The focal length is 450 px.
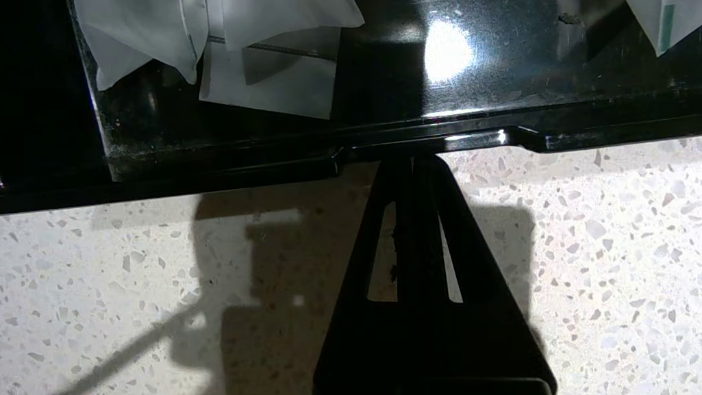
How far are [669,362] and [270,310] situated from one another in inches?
5.72

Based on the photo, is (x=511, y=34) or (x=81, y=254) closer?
(x=511, y=34)

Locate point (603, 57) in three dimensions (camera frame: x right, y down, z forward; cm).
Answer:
(8.1, -4.5, 13.5)

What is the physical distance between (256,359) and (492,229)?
97mm

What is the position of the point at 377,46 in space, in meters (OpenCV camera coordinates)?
(0.008, -0.048, 0.138)

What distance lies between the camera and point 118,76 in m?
0.139

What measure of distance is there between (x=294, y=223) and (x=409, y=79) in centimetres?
6.2

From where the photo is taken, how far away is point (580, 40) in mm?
134

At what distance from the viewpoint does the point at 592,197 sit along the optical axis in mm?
144

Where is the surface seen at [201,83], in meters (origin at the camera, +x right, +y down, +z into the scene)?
(-0.047, -0.036, 0.141)

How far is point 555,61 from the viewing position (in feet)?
0.447

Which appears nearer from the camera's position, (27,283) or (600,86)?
(600,86)

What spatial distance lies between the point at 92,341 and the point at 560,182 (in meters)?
0.176

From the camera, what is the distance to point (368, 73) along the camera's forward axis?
14.0cm

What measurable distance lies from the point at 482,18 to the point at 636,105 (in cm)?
5.7

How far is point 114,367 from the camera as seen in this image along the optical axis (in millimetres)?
168

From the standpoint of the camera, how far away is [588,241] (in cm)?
14.7

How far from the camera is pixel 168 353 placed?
16.5 centimetres

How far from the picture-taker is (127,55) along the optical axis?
5.23 inches

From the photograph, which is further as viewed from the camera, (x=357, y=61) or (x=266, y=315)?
(x=266, y=315)

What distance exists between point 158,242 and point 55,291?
4.3 cm
